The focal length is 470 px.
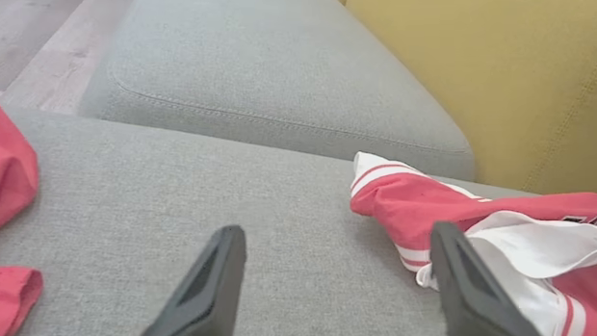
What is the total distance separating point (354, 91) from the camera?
27.17 inches

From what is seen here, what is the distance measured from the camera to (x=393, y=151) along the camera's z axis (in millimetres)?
644

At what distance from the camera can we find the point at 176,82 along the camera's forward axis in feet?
1.94

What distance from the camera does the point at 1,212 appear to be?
25.9 centimetres

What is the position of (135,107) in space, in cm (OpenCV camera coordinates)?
(-18.8, -7.0, 56.7)

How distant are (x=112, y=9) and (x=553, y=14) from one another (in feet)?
5.59

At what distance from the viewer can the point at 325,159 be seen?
0.46m

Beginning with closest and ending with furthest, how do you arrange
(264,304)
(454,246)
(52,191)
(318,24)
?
(454,246) < (264,304) < (52,191) < (318,24)

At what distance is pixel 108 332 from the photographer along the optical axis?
0.22 meters

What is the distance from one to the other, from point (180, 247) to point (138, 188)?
6.9cm

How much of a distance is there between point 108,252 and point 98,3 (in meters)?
1.93

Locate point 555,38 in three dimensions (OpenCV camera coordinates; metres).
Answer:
(0.365, -0.186, 0.653)

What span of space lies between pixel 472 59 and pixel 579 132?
0.26 m

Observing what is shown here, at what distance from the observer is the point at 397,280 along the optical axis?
29.9 cm

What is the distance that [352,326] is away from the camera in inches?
10.09

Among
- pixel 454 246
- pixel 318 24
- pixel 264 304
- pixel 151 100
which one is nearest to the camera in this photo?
pixel 454 246

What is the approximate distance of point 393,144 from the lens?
645mm

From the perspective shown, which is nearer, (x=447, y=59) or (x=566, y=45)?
(x=566, y=45)

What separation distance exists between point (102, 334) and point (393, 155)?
0.49 m

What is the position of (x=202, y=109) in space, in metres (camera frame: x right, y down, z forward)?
(-0.113, -0.069, 0.579)

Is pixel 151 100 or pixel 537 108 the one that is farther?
pixel 537 108

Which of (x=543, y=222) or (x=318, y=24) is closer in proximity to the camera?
(x=543, y=222)

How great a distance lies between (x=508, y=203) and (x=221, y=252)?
274 mm
